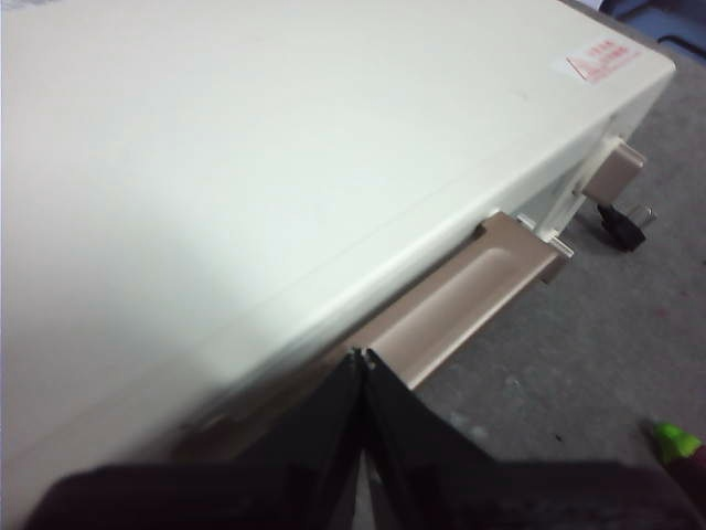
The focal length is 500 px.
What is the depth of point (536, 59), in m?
0.227
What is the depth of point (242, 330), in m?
0.128
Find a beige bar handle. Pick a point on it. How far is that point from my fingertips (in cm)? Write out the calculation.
Where the fingertips would meet: at (365, 386), depth ~ 12.3 cm
Beige bar handle: at (463, 299), depth ~ 15.7 cm
Forward = object depth - fingertip depth = 15.7 - 12.3 = 3.4 cm
Right of the fingertips ~ 3.1 cm
Down from the fingertips ~ -1.9 cm
Straight-line distance = sqrt(forward**2 + right**2 + down**2) = sqrt(3.4**2 + 3.1**2 + (-1.9)**2) = 5.0 cm
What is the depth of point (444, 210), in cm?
16.3
